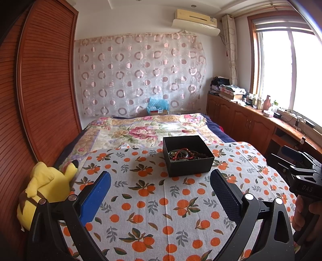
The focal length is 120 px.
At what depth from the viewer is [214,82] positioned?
1985mm

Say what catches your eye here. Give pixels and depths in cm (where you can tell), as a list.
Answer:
- yellow plush toy (46, 186)
- floral quilt (149, 128): 127.7 cm
- orange-print cloth (157, 203): 25.5 cm
- black open box (188, 164): 30.9 cm
- wooden wardrobe (40, 90)

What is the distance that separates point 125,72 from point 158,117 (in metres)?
1.043

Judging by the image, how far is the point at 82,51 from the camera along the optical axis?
141.7 centimetres

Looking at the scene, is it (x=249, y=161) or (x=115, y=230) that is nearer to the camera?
(x=115, y=230)

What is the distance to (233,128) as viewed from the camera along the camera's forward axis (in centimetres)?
160.9

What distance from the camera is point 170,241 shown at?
0.560 feet

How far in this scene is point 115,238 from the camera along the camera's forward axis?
169 mm

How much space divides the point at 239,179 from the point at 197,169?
5.46 inches

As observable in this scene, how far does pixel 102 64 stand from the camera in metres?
1.635

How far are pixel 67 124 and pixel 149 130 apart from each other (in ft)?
2.694

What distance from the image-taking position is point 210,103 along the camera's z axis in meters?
2.139

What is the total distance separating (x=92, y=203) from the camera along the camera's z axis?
68 millimetres

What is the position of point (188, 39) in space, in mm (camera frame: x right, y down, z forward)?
(487, -1711, 1635)

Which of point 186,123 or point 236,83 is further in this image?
point 236,83

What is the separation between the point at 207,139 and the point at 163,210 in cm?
93.8

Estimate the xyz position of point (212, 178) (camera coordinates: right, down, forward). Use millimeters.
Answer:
(47, 38, 102)

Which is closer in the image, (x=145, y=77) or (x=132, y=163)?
(x=132, y=163)
